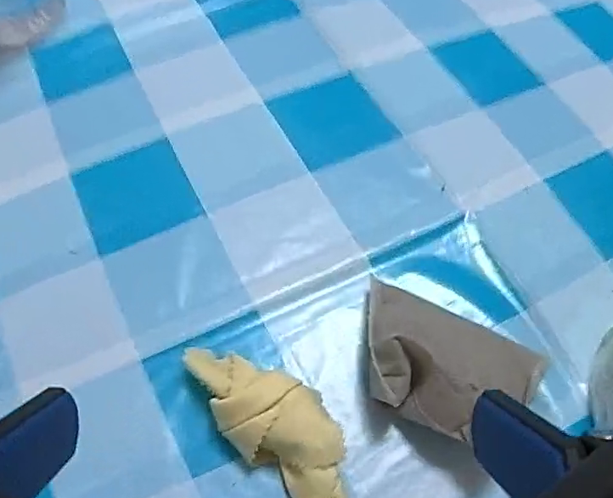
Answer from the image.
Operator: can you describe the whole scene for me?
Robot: the view looks down at a table covered with a shiny blue and white checked cover that has visible creases. near the bottom are a twisted yellow cloth with zigzag edges and, to its right, a folded greyish-brown cloth. two dark blue and black gripper fingers poke in from the lower corners, and bits of clear or pale objects are cut off at the top left and right edges.
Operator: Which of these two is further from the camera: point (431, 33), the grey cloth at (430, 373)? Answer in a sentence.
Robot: Point (431, 33) is deeper.
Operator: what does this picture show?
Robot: a yellow cloth and a greyish-brown cloth lie crumpled and folded on a blue and white checked tablecloth, with the tips of a gripper at the bottom edges.
